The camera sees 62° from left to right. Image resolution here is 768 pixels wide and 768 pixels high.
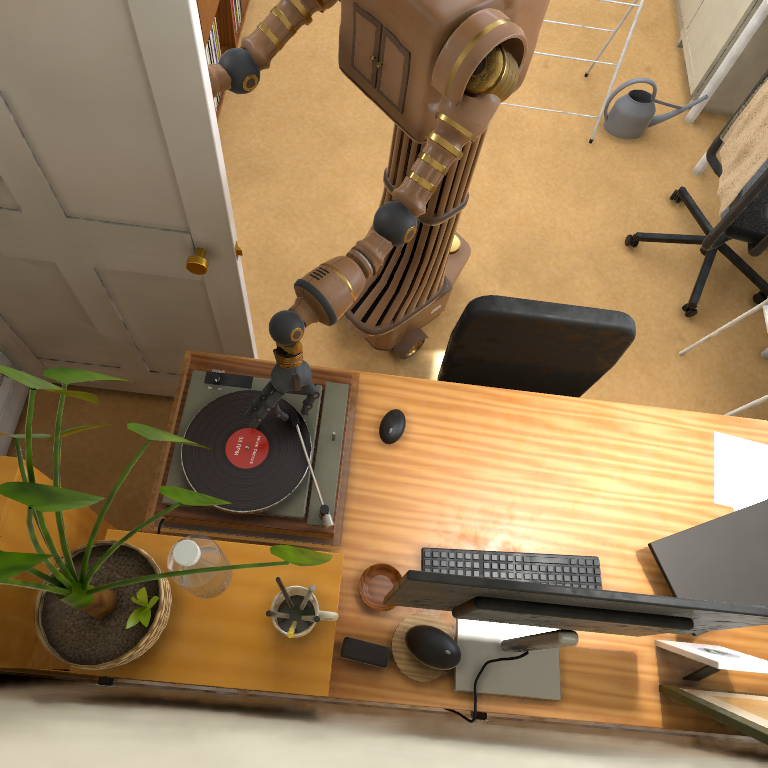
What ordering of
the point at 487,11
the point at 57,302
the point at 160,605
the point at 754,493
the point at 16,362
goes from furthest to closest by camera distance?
the point at 16,362
the point at 57,302
the point at 754,493
the point at 487,11
the point at 160,605

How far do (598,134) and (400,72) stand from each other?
2.227 metres

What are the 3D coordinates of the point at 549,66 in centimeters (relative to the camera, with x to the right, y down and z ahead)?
(89.1, -170.9, 345.4)

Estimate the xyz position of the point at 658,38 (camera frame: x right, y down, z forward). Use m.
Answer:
(1.558, -1.961, 3.642)

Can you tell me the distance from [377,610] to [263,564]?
747 millimetres

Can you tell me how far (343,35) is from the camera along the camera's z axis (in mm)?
1509

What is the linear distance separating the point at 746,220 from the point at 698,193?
77.4cm

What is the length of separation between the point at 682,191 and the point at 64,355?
2.769m

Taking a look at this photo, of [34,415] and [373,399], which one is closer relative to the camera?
[373,399]

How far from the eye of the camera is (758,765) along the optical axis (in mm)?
1064

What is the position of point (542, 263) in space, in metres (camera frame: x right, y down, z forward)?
(0.718, -0.546, 2.905)

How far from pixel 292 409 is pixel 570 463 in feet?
2.482

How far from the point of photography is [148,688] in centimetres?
181.8

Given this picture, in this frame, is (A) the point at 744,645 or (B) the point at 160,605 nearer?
(B) the point at 160,605

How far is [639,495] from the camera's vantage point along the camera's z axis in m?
1.706

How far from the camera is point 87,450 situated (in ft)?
7.702

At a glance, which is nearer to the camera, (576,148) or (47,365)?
(47,365)

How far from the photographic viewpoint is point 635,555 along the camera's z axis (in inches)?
64.49

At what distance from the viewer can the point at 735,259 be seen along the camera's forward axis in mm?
2857

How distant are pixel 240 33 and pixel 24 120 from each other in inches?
88.14

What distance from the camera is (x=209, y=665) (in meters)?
1.136

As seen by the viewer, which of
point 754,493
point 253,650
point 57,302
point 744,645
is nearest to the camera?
point 253,650

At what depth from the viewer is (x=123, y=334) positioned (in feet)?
6.613
